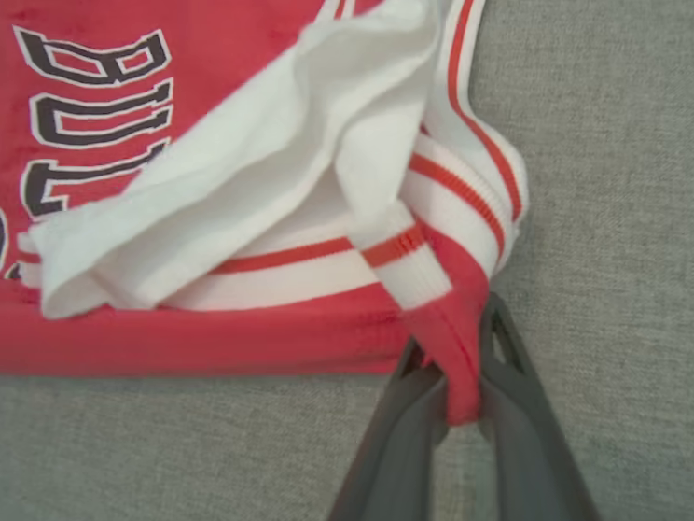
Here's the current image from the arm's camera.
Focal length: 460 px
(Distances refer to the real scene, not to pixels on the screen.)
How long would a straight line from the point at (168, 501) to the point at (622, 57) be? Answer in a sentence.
The vector from the point at (168, 501) to the point at (622, 57) has a length of 20.8 cm.
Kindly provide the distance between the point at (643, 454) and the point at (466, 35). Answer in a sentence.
The distance separating the point at (643, 454) and the point at (466, 35) is roughly 14.3 cm.
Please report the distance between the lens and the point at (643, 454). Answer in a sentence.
The picture puts the point at (643, 454) at a depth of 10.5 cm.
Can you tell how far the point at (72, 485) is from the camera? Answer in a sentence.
The point at (72, 485) is at a depth of 17.1 cm.
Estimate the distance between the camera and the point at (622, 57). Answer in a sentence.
From the viewpoint of this photo, the point at (622, 57) is 13.9 cm away.
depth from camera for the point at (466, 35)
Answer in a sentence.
From the viewpoint of this photo, the point at (466, 35) is 15.5 cm away.
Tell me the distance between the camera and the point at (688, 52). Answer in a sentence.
The estimated depth of the point at (688, 52) from the camera is 13.1 cm.
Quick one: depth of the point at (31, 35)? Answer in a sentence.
From the lens, the point at (31, 35) is about 23.7 cm away.
